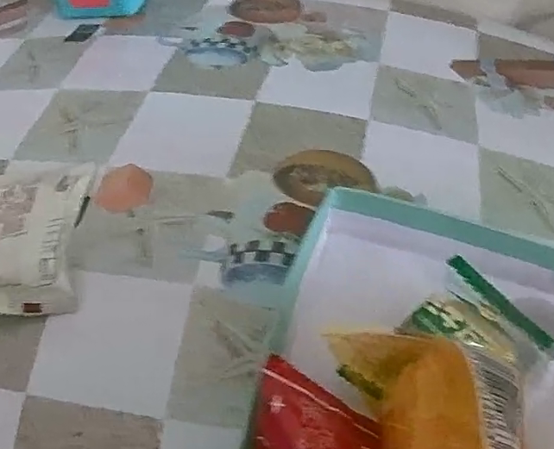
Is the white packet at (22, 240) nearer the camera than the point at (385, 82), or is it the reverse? That's the white packet at (22, 240).
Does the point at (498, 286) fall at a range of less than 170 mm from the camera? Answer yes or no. no
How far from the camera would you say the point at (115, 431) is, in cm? It's about 19.7 cm away.
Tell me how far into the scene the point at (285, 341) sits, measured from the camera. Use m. Around 0.205 m.
